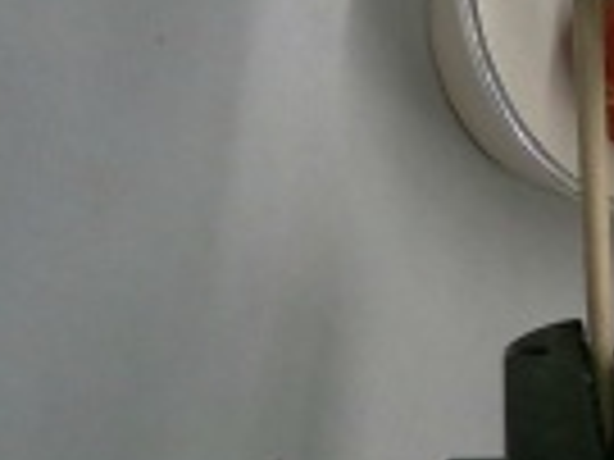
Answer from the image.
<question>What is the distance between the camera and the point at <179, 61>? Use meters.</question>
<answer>From where the picture was taken, the point at <179, 61> is about 0.131 m away.</answer>
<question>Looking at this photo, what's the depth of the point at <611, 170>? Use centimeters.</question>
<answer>Seen from the camera, the point at <611, 170> lies at a depth of 16.0 cm.</answer>
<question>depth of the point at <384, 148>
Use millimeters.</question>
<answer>The point at <384, 148> appears at a camera distance of 143 mm.</answer>
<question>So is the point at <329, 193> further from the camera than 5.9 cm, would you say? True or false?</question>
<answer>True</answer>
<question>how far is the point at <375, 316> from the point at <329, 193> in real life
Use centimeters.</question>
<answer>Measured in 3D, the distance from the point at <329, 193> to the point at <375, 316> is 1.8 cm.</answer>
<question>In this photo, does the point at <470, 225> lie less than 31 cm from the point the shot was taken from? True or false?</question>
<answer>True</answer>
